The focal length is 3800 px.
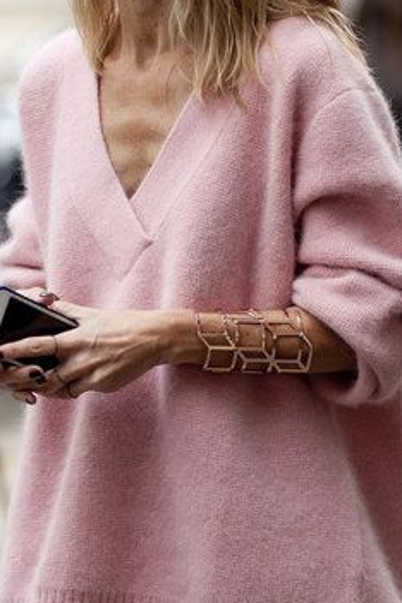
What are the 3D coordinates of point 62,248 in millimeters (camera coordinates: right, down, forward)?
(-179, -69, 4921)

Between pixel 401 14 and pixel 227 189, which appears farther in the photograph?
pixel 401 14

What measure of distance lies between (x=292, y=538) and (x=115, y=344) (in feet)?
1.23

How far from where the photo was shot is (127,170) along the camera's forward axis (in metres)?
4.91

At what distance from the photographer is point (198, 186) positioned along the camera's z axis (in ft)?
15.5

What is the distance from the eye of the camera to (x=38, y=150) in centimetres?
512

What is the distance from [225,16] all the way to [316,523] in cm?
65

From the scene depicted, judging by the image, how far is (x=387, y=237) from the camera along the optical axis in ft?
15.6

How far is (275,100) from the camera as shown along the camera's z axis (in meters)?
4.72

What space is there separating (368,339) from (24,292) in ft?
1.42

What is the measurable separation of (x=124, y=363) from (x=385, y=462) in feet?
1.76

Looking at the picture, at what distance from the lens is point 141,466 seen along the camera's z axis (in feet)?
15.7

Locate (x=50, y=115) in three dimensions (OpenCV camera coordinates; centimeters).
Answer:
(-20, -25, 512)

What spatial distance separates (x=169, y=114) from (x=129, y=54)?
0.15m

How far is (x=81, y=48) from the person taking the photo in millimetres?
5126

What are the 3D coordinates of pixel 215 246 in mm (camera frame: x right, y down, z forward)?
(18, -68, 4715)

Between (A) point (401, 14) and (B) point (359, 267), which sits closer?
(B) point (359, 267)

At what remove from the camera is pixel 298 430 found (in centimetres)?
478

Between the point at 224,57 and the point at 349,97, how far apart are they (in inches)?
6.6

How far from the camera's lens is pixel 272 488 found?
4.73 m
